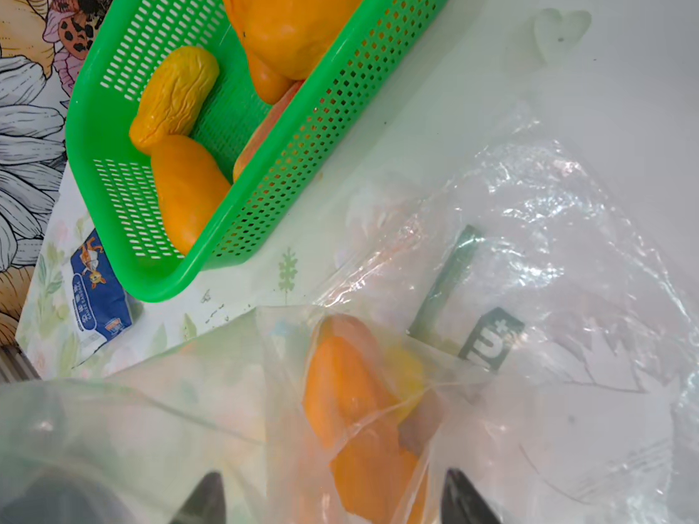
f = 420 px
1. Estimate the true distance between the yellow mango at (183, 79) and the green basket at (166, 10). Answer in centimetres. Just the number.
6.3
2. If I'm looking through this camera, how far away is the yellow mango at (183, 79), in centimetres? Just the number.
41.4
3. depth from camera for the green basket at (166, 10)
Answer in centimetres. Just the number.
41.1
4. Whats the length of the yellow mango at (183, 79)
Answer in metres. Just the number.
0.115
